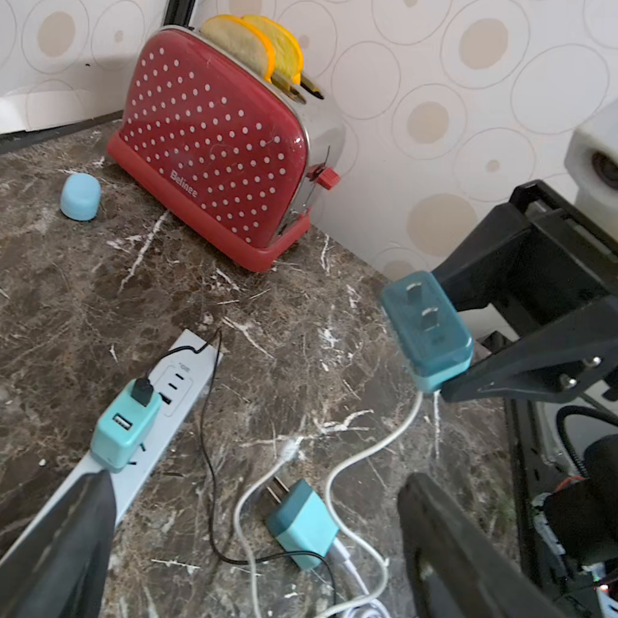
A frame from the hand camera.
**Would you need to subtract from the teal charger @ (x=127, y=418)'s x-coordinate to reach the centre's x?
A. yes
B. no**
B

**If someone looks at a mirrored copy of this photo, which side, left or right, should they search for the teal charger?
A. left
B. right**
B

**Swinging the camera right or left: which one points it more at the white power strip?
A. right
B. left**
B

**Looking at this photo's reflection in a mirror, which side of the picture is the white power strip on, right or left?
A. left
B. right**
B

